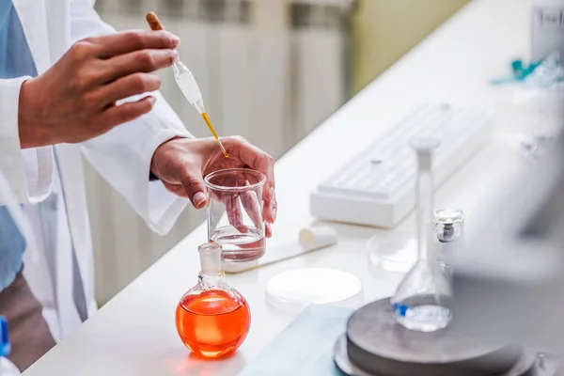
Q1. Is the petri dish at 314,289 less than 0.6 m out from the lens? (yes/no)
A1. no

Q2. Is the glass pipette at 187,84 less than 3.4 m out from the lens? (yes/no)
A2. yes

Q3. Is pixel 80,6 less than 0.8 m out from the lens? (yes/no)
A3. no

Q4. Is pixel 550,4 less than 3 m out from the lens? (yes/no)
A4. yes

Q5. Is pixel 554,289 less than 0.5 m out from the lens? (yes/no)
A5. no

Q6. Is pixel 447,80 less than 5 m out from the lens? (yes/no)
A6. yes

